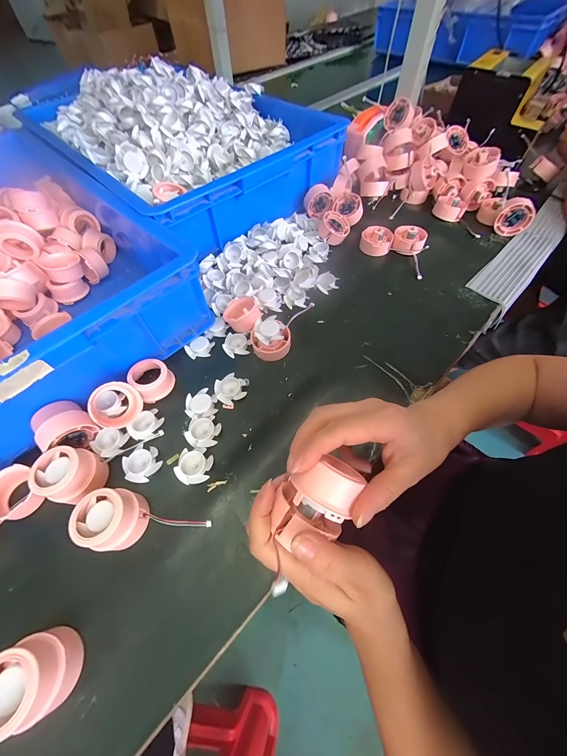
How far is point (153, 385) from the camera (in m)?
0.345
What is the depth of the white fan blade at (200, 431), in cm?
33.3
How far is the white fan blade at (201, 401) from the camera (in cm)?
35.1
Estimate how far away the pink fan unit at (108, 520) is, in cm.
27.0
